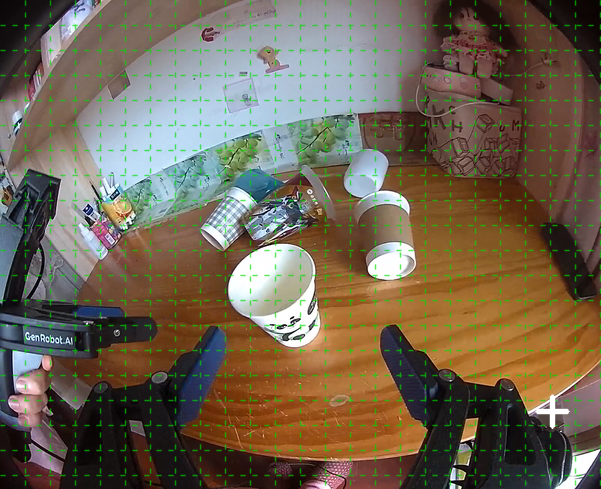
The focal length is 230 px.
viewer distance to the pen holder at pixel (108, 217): 51 centimetres.
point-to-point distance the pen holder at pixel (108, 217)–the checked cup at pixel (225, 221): 53 centimetres.
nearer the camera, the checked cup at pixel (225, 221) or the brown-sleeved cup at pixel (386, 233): The brown-sleeved cup.
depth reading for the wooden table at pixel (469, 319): 20 centimetres.
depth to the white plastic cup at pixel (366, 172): 33 centimetres.
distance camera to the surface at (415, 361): 8 centimetres.
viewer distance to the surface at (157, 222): 52 centimetres.
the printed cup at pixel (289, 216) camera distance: 30 centimetres.
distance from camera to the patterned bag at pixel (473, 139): 29 centimetres.
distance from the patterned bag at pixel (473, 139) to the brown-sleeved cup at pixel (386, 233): 31 centimetres.
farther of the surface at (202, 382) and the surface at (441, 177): The surface at (441, 177).
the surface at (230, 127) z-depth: 45 centimetres.
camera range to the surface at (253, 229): 30 centimetres.
